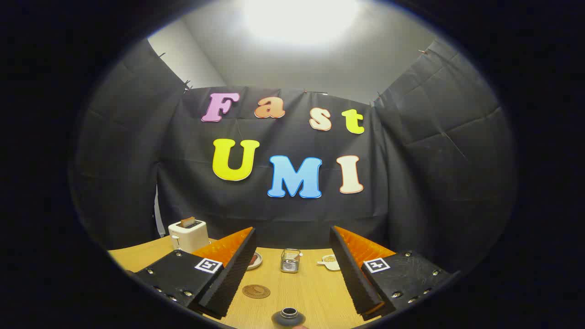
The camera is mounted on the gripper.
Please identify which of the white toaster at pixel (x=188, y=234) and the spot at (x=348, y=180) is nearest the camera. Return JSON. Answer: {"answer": "white toaster at pixel (x=188, y=234)"}
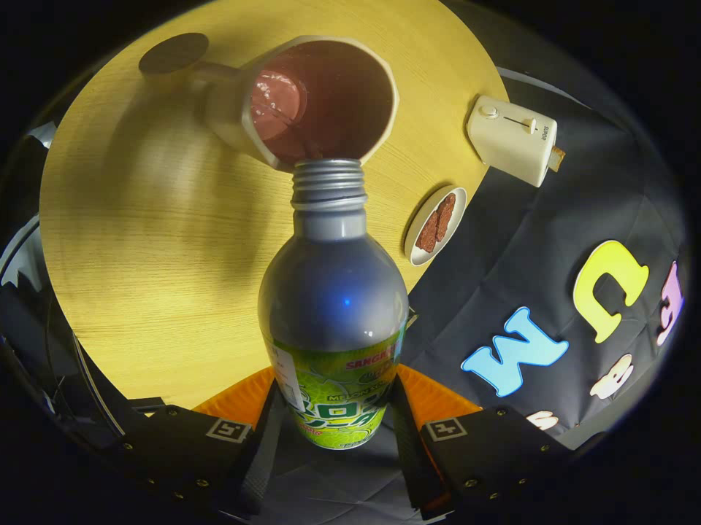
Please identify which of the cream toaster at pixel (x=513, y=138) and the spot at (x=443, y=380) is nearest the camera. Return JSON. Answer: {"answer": "cream toaster at pixel (x=513, y=138)"}
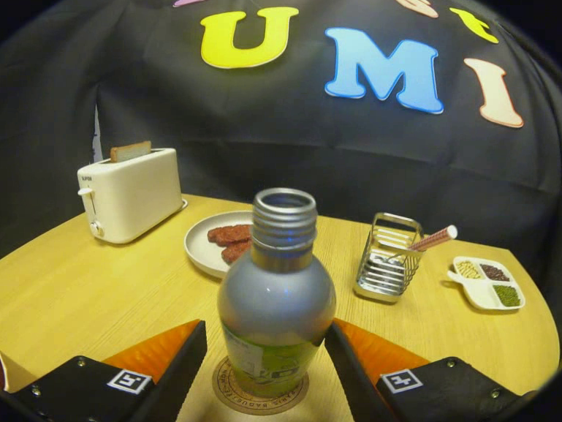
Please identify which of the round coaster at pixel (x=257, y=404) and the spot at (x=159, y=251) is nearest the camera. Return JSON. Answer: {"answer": "round coaster at pixel (x=257, y=404)"}
